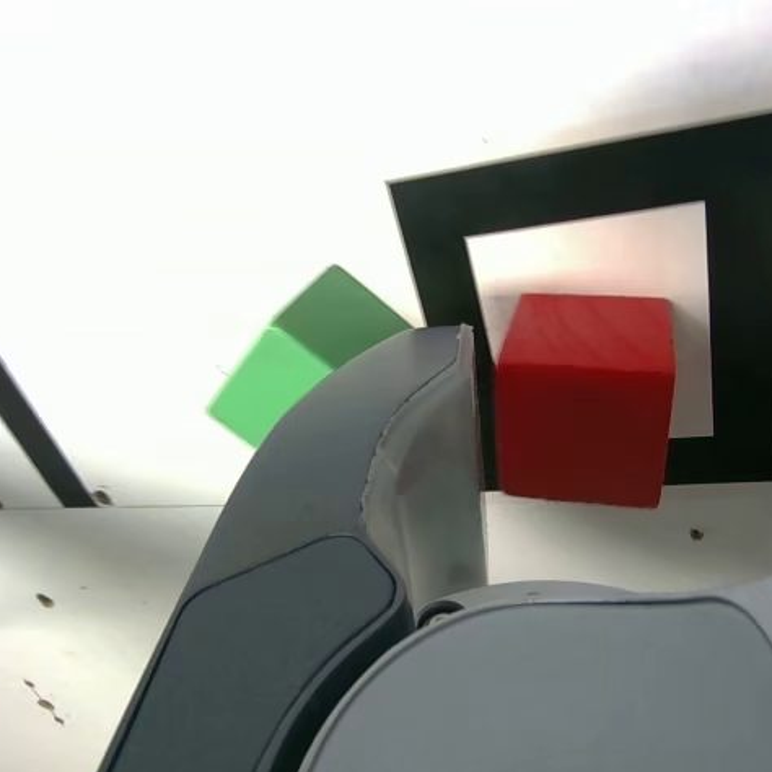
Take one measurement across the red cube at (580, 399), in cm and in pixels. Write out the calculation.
Actual size: about 3.9 cm
Edges: (496, 396), (672, 403)
Apparent size = sqrt((672 - 496)^2 + (403 - 396)^2) = 176 px
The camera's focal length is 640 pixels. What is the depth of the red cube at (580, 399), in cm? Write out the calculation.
Depth = focal length * actual size / apparent size = 640 * 3.9 / 176 = 14.2 cm
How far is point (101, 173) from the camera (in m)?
0.186
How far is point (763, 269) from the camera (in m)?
0.160
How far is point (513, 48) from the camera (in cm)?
14.6
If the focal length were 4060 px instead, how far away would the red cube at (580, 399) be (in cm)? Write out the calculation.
Depth = focal length * actual size / apparent size = 4060 * 3.9 / 176 = 90.0 cm
